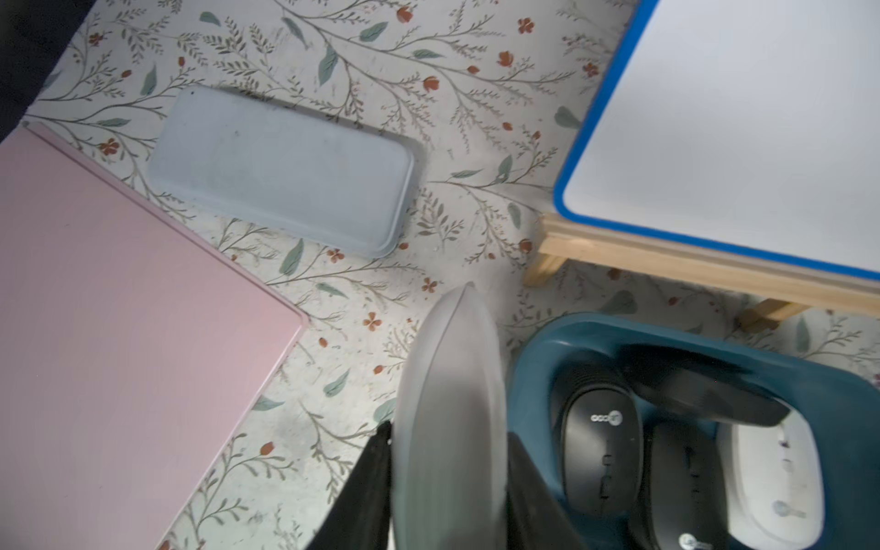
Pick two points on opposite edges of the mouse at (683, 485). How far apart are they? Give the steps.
Actual size ~ 5.8 cm
Edge pixels: (642, 485), (724, 485)
Apparent size = 724 - 642 = 82 px
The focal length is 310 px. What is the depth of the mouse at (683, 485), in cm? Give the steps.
Distance = focal length * actual size / apparent size = 310 * 5.8 / 82 = 21.9 cm
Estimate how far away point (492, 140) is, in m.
0.28
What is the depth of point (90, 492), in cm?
22.2
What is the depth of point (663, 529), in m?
0.20
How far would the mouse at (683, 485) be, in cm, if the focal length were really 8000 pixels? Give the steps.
Distance = focal length * actual size / apparent size = 8000 * 5.8 / 82 = 565.9 cm
